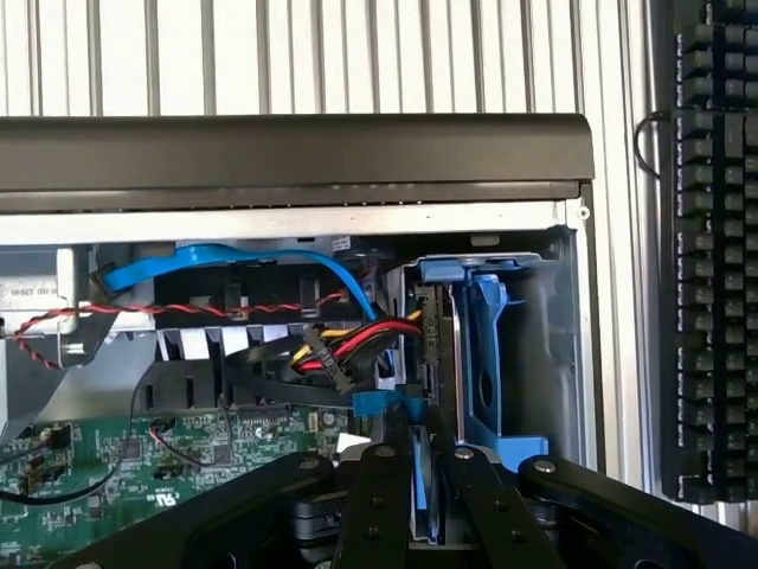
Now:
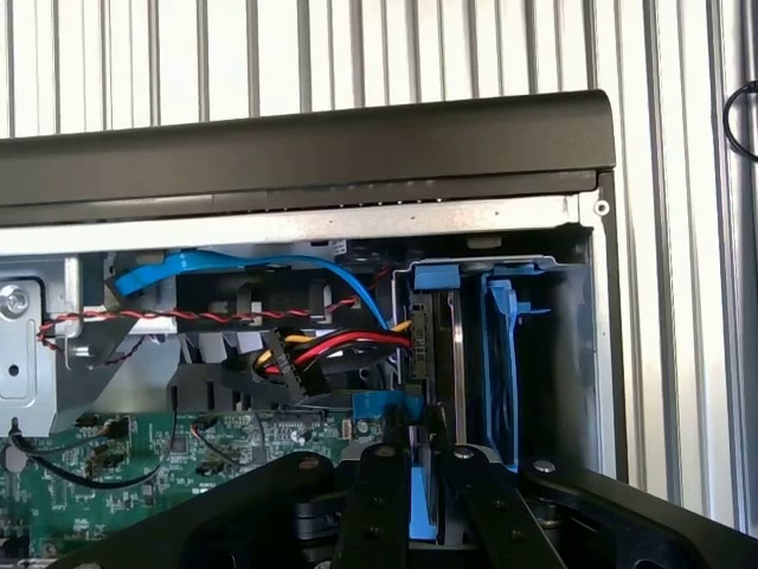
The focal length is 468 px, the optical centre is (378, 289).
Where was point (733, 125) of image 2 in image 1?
[641, 147]
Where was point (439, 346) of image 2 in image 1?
[442, 334]
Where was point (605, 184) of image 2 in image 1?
[586, 193]
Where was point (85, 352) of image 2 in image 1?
[79, 349]
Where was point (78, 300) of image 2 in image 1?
[74, 294]
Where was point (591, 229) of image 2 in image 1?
[575, 231]
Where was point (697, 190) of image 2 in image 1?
[614, 200]
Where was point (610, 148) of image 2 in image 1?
[590, 163]
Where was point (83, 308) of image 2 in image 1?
[78, 303]
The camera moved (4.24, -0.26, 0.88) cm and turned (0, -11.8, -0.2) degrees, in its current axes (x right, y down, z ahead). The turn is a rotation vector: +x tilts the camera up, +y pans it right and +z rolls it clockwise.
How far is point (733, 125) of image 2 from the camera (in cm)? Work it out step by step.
Match in image 1: (641, 147)
Lens distortion: small
Without the rotation = (641, 147) rotated by (0, 11.8, 0.2) degrees = (787, 126)
Disparity in x = 787 - 733 = 54 px
Pixels from centre = 787 - 378 = 409 px
Depth = (focal length · move right - pixels from centre · move ahead) / disparity = (468 · 4.24 - 409 · 0.88) / 54 = (1984.32 - 359.92) / 54 = 1624.4 / 54 = 30.1 cm
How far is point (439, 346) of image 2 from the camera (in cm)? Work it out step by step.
Match in image 1: (442, 334)
Lens distortion: small
Without the rotation = (442, 334) rotated by (0, 11.8, 0.2) degrees = (544, 337)
Disparity in x = 544 - 439 = 105 px
Pixels from centre = 544 - 378 = 166 px
Depth = (focal length · move right - pixels from centre · move ahead) / disparity = (468 · 4.24 - 166 · 0.88) / 105 = (1984.32 - 146.08) / 105 = 1838.24 / 105 = 17.5 cm
